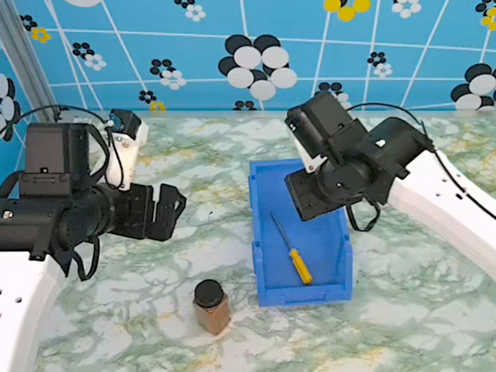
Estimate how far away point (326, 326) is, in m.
0.926
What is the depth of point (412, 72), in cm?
119.8
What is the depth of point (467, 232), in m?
0.540
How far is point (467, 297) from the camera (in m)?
0.962
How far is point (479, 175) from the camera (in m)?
1.121
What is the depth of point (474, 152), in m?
1.163
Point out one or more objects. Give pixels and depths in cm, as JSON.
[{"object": "brown jar black lid", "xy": [212, 303], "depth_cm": 85.0}]
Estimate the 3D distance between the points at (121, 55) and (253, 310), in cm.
58.1
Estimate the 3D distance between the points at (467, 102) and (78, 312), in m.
0.888
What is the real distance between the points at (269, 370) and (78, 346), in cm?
30.9
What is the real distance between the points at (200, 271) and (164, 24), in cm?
48.3
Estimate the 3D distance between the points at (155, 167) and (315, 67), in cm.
38.8
